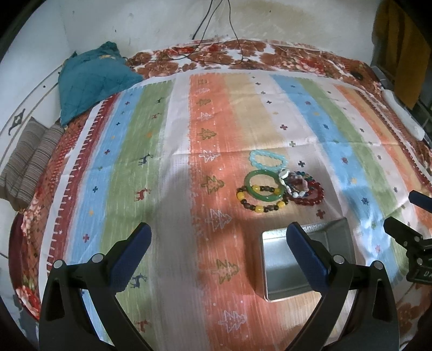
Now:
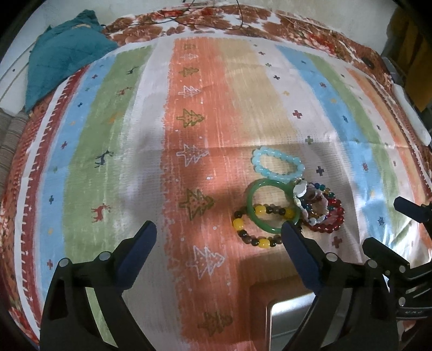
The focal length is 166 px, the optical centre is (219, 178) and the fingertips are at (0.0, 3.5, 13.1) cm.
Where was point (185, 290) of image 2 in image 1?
[203, 240]
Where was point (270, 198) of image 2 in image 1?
[263, 182]
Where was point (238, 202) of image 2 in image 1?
[240, 184]
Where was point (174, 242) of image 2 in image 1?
[197, 207]
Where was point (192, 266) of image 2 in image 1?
[209, 222]
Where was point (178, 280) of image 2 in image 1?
[199, 233]
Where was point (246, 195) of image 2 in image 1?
[246, 179]
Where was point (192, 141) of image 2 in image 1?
[209, 148]
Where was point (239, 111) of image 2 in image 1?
[240, 128]
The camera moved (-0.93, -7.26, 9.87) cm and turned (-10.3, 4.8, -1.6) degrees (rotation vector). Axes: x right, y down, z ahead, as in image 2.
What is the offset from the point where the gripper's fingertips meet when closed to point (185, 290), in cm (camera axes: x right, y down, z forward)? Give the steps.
Same point in image 1: (203, 240)
Lens distortion: too large to triangulate
Estimated depth ≈ 15.0 cm
Right of the camera ≈ -3.7 cm
Down from the camera ≈ 12.4 cm
From the fingertips = (right, down, depth) - fingertips = (-3.7, 12.4, 15.0) - (0.0, 3.5, 13.1) = (-3.7, 8.9, 1.9) cm
Between the fingers? no
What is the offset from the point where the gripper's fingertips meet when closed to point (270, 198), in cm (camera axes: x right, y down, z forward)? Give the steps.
Same point in image 1: (263, 182)
Lens distortion: small
With the camera's turn undone = (263, 182) rotated by (10.3, -4.8, 1.6) degrees = (249, 153)
Shift in y = 153 - 198 = -45 px
Pixels from centre = 153 - 178 = -25 px
Depth = (focal length * move down - pixels from centre * move ahead) / shift = (166 * (-7.26) - (-25) * 9.87) / (-45) = (-1205.16 - (-246.75)) / (-45) = -958.41 / (-45) = 21.3 cm
Right of the camera ≈ 6.9 cm
Down from the camera ≈ 2.7 cm
From the fingertips = (right, down, depth) - fingertips = (6.9, 2.7, 21.3) - (0.0, 3.5, 13.1) = (6.9, -0.8, 8.2) cm
Between the fingers? no
